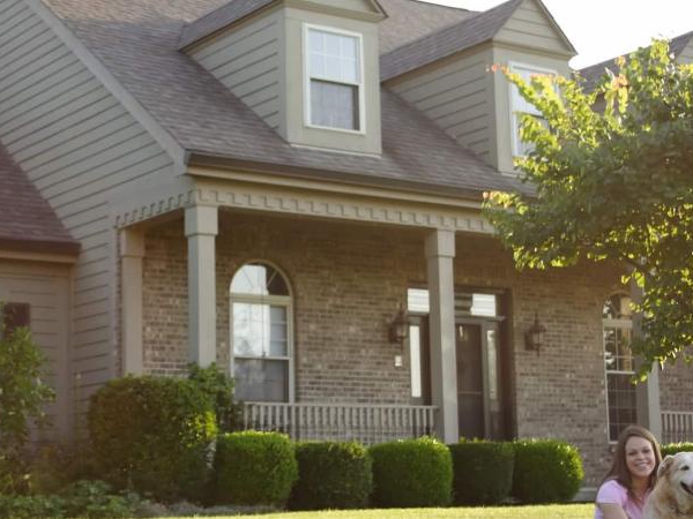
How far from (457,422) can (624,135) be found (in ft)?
22.9

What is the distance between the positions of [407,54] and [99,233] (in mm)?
6276

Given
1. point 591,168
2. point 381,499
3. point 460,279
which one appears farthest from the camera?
point 460,279

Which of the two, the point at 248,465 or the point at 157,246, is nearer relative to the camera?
the point at 248,465

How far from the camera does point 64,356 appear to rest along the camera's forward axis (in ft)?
62.9

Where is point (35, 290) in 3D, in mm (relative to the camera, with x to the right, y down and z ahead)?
(-3915, 385, 18980)

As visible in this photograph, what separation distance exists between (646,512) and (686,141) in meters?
6.02

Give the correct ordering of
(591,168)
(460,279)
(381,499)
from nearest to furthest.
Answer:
(591,168) → (381,499) → (460,279)

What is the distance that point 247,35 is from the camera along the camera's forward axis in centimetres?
1931

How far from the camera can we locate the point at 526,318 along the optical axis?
2188 centimetres

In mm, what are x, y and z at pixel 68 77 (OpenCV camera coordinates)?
(-3568, -2338, 19402)

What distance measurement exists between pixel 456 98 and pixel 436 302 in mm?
4015

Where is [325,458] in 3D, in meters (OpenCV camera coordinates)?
(-0.23, 2.11, 16.12)

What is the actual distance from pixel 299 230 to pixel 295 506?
4697 mm

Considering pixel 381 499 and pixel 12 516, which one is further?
pixel 381 499

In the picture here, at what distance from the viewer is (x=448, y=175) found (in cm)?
1933

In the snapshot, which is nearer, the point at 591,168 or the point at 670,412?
the point at 591,168

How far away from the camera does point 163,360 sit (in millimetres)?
18417

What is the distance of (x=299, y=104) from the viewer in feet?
60.8

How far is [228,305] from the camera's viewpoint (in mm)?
19061

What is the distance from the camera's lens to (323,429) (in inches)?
724

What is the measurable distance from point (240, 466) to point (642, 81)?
18.0ft

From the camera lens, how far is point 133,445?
51.9 feet
